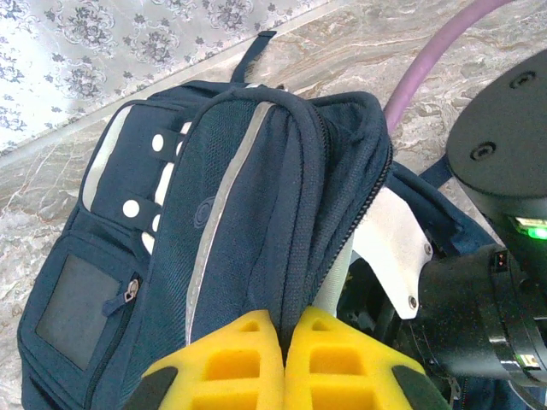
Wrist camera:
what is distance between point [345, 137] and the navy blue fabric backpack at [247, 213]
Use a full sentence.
The direct distance between point [345, 137] and the navy blue fabric backpack at [247, 213] works out to 4.2 cm.
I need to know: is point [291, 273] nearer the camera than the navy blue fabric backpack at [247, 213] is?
Yes
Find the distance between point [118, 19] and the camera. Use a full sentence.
The image puts point [118, 19] at a depth of 42.9 cm.
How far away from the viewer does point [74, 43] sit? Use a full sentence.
In this image, the depth of point [74, 43] is roughly 43.0 cm.
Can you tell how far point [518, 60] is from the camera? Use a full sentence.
In camera coordinates, point [518, 60] has a depth of 41.6 cm.
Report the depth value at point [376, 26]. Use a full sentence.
Measured from the camera, point [376, 26] is 47.3 cm away.
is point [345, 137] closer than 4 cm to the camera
No
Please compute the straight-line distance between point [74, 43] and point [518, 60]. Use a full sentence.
In the real scene, point [74, 43] and point [518, 60] are separated by 56.5 cm, point to point.
